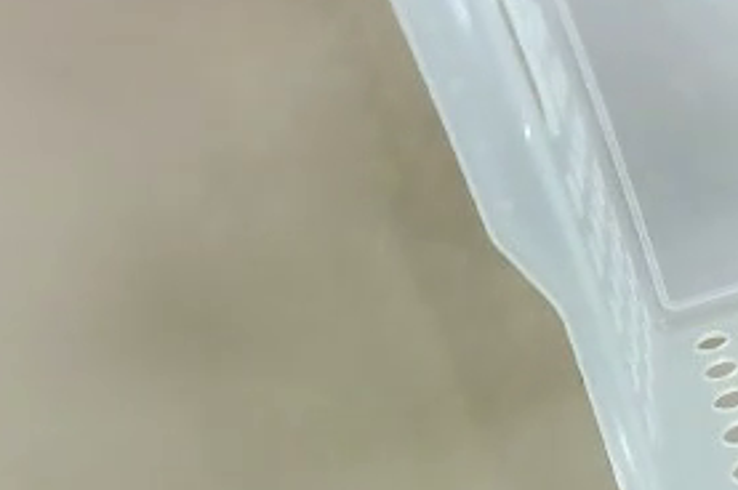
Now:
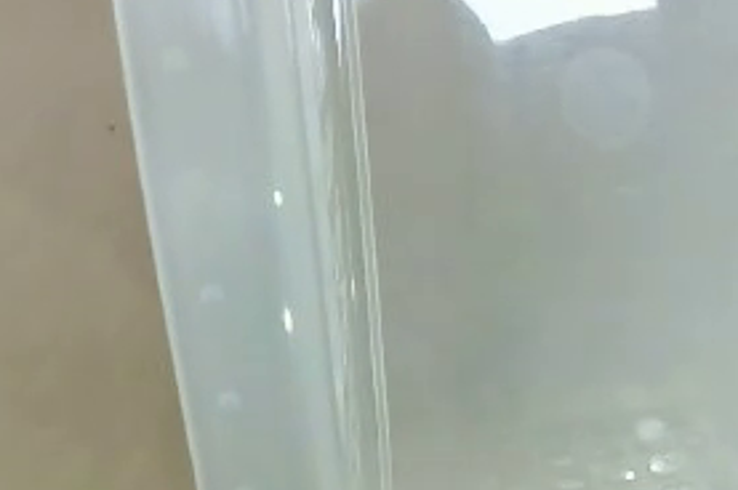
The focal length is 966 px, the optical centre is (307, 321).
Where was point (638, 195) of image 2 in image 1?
out of view
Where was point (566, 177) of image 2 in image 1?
out of view
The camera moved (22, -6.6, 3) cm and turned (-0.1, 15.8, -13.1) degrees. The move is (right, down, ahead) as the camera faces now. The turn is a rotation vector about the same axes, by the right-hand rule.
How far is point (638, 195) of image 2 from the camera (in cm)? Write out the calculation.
In image 1: out of view, so can't triangulate
Depth by eye ~ 18.8 cm
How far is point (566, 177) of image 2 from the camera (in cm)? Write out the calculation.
In image 1: out of view, so can't triangulate
Depth by eye ~ 18.7 cm
